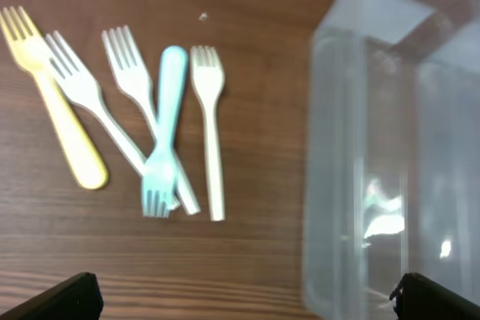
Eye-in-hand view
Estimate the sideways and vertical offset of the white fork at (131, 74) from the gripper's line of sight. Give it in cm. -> 10.7 cm to the left and 3.0 cm up
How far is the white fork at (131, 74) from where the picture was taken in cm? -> 27.9 cm
